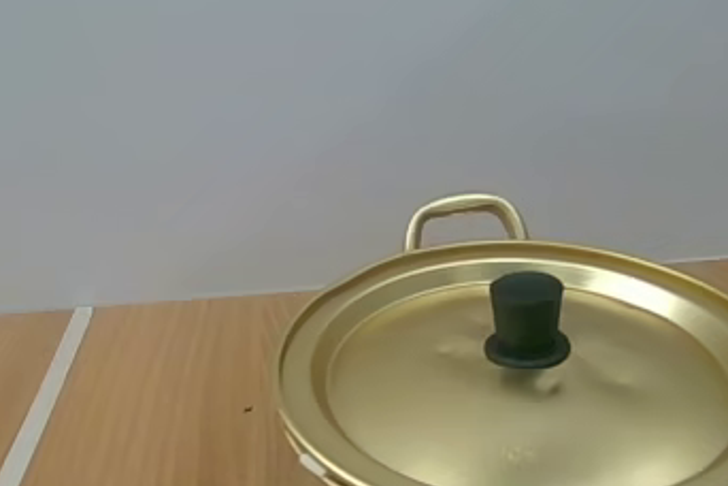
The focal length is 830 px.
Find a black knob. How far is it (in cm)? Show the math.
Location: (528, 339)
Edge pixels: (527, 271), (527, 367)
Apparent size = 367 - 271 = 96 px
Actual size ~ 3.1 cm
Depth = focal length * actual size / apparent size = 830 * 3.1 / 96 = 26.8 cm
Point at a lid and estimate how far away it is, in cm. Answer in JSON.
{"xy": [480, 386], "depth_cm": 26.4}
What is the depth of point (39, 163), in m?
0.451
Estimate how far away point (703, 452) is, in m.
0.235
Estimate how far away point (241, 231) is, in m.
0.473
